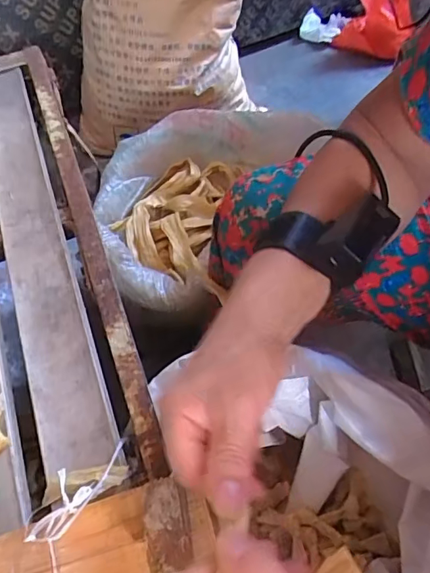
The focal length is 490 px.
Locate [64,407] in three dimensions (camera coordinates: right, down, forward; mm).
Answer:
(-122, 98, 399)

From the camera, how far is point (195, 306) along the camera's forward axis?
59.3 centimetres

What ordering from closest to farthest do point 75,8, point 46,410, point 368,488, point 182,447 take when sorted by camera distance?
point 182,447, point 46,410, point 368,488, point 75,8

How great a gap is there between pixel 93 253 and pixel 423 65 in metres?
0.33

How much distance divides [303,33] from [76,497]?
1358mm

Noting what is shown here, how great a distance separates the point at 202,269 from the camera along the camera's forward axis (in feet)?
1.89

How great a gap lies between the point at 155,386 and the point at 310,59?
3.845ft

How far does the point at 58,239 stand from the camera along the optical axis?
1.593 feet

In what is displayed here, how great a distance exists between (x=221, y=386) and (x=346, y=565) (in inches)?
4.07

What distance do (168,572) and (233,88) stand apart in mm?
972

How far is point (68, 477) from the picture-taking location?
1.166 feet

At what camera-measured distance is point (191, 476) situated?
0.27 metres

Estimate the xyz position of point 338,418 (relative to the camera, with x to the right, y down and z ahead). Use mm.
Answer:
(114, 122, 454)

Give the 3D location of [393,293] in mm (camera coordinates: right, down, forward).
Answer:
(164, 7, 449)

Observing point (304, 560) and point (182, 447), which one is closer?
point (182, 447)

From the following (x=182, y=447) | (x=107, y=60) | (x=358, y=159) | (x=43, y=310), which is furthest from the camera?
(x=107, y=60)

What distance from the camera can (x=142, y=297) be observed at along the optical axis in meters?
0.58

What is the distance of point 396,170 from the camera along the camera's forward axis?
1.266 ft

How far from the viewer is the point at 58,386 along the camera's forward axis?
0.41 m

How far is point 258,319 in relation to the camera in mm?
299

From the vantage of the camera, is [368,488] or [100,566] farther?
[368,488]

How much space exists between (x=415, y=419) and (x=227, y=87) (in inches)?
32.63

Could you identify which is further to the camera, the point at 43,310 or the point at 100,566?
the point at 43,310
